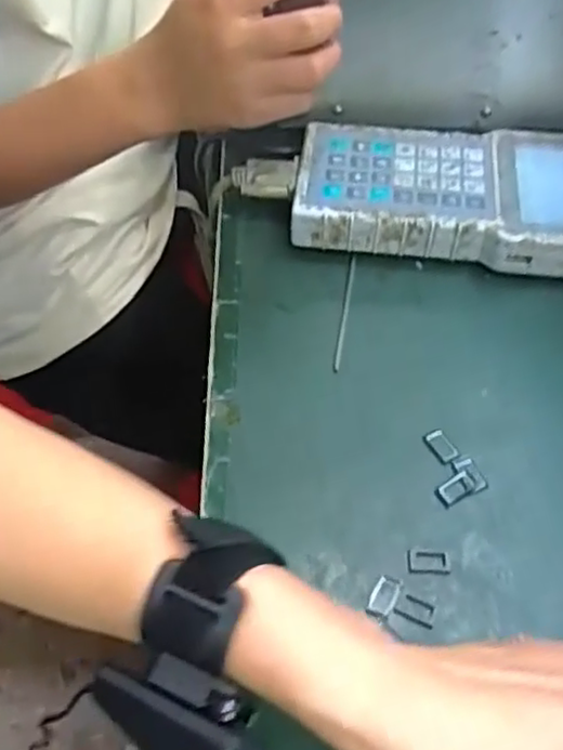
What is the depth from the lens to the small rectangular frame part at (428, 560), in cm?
35.6
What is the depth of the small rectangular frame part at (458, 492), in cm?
37.7
